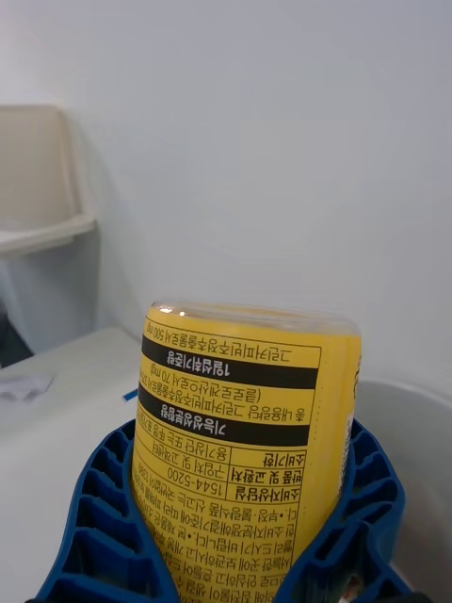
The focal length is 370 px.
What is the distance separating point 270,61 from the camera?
1.132ft

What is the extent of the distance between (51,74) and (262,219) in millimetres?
588

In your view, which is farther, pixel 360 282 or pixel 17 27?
pixel 17 27

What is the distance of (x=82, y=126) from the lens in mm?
667

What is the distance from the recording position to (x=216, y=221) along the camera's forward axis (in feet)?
1.538

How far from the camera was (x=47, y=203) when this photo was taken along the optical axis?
75.4 cm

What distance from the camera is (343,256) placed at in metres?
0.334

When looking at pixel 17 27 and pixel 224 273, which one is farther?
pixel 17 27

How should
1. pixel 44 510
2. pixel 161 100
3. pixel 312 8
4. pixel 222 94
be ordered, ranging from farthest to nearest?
pixel 44 510 > pixel 161 100 > pixel 222 94 > pixel 312 8

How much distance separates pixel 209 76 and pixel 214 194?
5.03 inches

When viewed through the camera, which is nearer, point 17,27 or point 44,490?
point 44,490

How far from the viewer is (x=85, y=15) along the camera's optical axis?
558mm

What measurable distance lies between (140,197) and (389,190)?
0.408 meters

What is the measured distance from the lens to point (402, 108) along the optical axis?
27.0 cm

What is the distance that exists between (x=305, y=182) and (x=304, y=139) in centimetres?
3.8

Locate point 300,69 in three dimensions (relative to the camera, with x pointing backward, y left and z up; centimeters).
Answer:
(-32.3, -6.7, 20.6)

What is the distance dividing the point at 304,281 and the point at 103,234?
0.490m

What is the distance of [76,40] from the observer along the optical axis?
0.596 m

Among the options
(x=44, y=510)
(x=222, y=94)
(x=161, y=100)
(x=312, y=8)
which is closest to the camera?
(x=312, y=8)

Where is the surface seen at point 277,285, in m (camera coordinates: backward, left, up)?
(-0.414, -0.059, 0.019)

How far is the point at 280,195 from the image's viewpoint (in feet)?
1.241

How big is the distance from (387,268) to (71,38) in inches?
25.31

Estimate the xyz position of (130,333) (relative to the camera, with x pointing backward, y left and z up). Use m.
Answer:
(-0.800, 0.204, -0.067)
